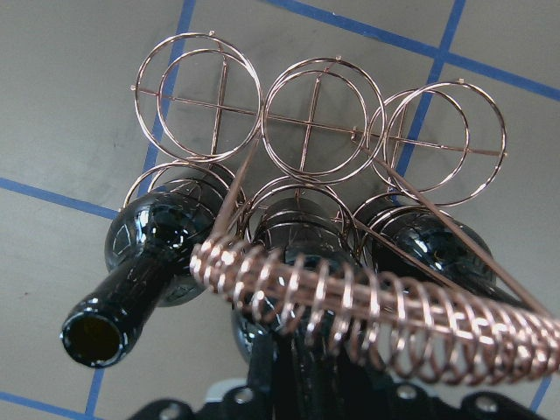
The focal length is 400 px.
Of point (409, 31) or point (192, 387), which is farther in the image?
point (192, 387)

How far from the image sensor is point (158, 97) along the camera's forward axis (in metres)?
0.366

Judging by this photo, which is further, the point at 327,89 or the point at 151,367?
the point at 151,367

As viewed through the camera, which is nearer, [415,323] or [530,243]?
[415,323]

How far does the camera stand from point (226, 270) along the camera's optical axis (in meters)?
0.094

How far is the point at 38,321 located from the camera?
1.406ft

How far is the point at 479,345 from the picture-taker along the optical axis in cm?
9.9

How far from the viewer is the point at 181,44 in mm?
373

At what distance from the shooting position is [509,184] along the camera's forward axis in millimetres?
403

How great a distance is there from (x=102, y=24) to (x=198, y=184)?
0.665ft

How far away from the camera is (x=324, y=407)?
111 mm

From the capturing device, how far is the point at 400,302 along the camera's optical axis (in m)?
0.101

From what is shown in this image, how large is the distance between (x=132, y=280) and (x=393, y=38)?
319 millimetres

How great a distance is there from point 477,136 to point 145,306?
34.9 centimetres

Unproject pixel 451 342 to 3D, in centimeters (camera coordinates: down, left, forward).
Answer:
(3.4, -4.2, 10.1)

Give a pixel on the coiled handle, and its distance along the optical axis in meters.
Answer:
[376,316], 0.090 meters

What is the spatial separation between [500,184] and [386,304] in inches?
14.64

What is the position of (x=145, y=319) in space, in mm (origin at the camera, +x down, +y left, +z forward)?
(48, 60, 173)
